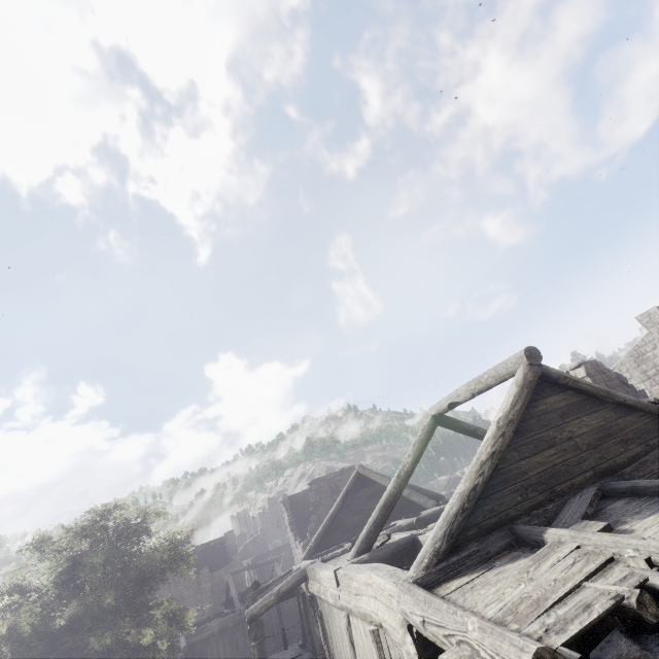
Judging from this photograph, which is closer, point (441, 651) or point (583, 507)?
point (441, 651)

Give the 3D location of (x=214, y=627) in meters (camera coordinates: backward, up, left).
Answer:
(-27.66, -25.02, 9.64)

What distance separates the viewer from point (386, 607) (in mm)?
5406

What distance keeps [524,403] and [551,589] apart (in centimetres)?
362

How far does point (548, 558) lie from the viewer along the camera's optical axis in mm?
4355

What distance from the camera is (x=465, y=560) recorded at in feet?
16.5

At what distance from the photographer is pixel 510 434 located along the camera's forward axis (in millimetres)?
6336

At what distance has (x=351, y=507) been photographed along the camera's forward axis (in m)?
18.0

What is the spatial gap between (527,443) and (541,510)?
3.88ft

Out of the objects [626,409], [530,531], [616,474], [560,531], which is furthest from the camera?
[626,409]

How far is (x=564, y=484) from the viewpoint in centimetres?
625

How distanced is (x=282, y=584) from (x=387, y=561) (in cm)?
549

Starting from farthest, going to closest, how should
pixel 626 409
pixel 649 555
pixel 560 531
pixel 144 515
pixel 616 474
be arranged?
pixel 144 515 → pixel 626 409 → pixel 616 474 → pixel 560 531 → pixel 649 555

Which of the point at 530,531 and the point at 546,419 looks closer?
the point at 530,531

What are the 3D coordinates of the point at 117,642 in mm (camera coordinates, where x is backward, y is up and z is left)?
(-12977, -12307, 8333)

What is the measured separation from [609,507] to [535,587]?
2899 millimetres

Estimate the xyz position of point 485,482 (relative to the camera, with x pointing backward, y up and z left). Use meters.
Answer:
(-5.79, -2.68, -2.74)

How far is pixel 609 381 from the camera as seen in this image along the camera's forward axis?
12.5 meters

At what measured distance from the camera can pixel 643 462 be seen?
682cm

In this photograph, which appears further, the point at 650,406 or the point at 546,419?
the point at 650,406

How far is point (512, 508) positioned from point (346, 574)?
4026 mm

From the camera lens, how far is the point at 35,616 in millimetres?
15172

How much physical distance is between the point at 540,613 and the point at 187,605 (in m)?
64.1
